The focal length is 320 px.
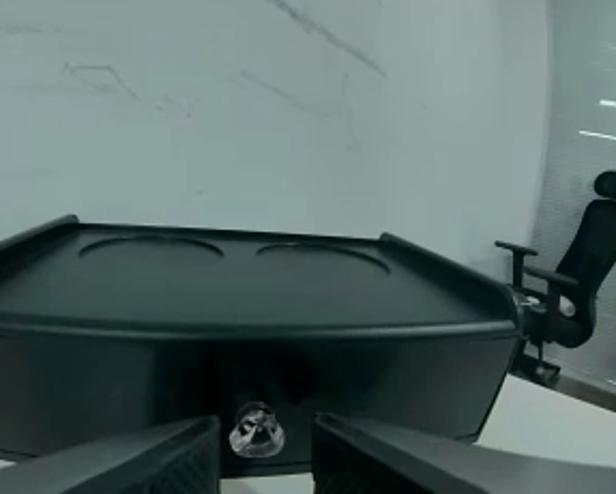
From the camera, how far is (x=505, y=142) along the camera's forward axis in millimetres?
1811

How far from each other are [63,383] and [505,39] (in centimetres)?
243.2

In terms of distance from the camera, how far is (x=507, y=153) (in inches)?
70.42

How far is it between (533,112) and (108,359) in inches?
89.69

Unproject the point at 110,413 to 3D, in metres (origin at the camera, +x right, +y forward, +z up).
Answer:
(-0.066, 0.090, -0.057)

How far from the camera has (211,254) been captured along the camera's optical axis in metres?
0.15

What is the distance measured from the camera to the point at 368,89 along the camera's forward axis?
472 mm

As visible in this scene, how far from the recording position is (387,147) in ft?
1.87

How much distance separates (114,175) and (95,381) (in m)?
0.17

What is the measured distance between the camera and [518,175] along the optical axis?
1.78 m

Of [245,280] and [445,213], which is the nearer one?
[245,280]

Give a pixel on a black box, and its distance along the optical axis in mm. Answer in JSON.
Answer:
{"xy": [224, 312], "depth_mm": 107}

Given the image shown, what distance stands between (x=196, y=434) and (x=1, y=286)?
108mm

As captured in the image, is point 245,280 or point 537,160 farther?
point 537,160

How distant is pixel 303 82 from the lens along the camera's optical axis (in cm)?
35.1

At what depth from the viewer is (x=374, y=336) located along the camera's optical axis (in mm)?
108

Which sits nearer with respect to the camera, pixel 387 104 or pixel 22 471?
pixel 22 471

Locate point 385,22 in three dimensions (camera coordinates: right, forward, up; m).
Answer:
(0.134, 0.479, 0.367)
